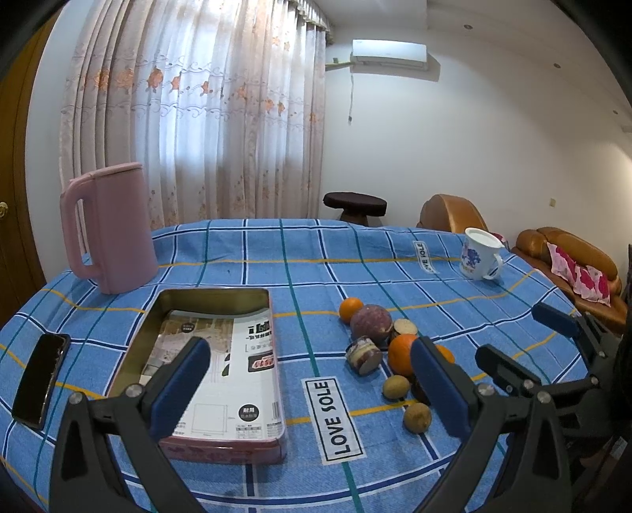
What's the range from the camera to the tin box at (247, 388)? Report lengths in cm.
Roughly 21.2 centimeters.

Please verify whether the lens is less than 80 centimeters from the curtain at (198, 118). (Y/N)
N.

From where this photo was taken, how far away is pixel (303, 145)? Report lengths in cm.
Roughly 204.9 centimeters.

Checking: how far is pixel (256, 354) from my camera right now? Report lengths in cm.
Roughly 25.4 centimeters.

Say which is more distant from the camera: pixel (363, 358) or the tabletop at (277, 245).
The tabletop at (277, 245).

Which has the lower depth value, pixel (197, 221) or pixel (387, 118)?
Pixel (197, 221).

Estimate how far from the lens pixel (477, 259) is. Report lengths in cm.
Roughly 44.2 centimeters.

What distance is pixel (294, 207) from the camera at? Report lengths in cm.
Roughly 222.3 centimeters.

